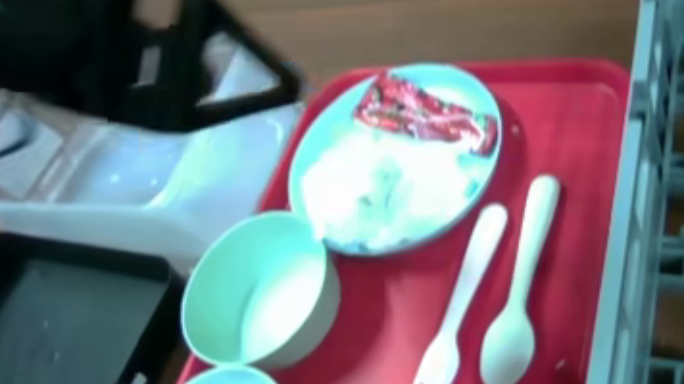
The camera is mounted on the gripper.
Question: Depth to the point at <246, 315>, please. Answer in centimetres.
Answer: About 50.2 cm

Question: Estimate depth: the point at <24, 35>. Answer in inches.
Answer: About 10.8 in

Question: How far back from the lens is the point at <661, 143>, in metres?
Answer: About 0.381 m

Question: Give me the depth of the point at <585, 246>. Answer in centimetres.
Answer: About 39.6 cm

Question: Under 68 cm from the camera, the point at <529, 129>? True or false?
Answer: True

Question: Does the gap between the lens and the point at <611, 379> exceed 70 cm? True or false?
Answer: False

